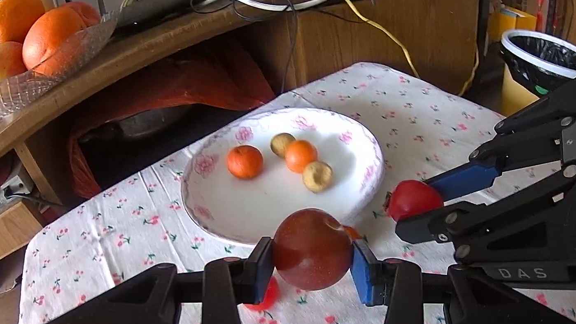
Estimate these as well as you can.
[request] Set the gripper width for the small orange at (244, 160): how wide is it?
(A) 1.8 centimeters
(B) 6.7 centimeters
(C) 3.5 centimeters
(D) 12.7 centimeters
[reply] C
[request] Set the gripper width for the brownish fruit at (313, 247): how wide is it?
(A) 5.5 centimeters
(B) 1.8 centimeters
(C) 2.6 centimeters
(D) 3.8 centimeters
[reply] D
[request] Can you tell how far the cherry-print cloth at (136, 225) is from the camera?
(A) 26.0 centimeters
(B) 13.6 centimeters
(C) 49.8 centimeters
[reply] A
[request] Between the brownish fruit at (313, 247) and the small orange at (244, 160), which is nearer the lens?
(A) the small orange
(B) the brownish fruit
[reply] B
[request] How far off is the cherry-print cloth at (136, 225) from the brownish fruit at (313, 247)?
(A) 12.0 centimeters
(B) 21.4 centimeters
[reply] B
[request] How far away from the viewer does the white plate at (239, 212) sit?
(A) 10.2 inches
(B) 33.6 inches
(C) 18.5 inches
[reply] A
